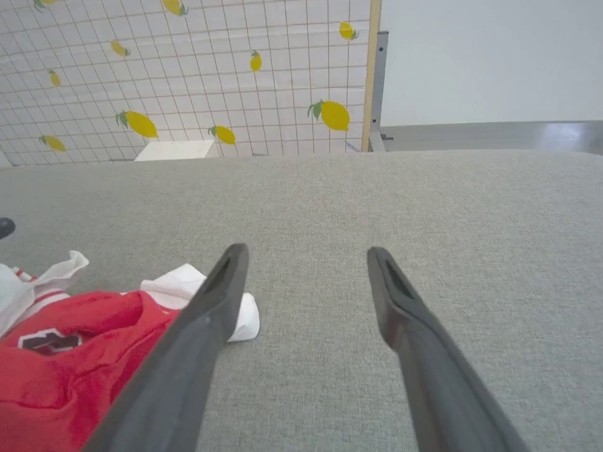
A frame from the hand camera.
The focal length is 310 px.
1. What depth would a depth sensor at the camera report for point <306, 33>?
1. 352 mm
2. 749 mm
2. 749 mm
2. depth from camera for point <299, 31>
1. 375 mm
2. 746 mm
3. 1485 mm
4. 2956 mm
2. 746 mm
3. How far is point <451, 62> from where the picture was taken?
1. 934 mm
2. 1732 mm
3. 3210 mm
1. 934 mm
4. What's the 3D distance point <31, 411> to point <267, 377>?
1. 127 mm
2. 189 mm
1. 127 mm
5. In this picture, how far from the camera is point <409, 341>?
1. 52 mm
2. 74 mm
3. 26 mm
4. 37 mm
2. 74 mm
